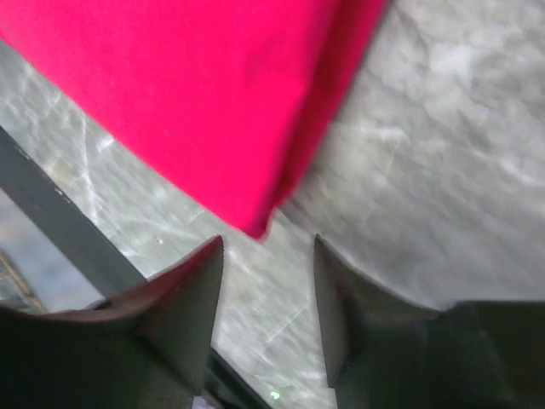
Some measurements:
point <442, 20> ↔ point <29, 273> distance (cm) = 69.4
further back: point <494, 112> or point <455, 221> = point <455, 221>
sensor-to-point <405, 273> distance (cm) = 15.3
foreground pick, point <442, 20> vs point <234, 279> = point <442, 20>
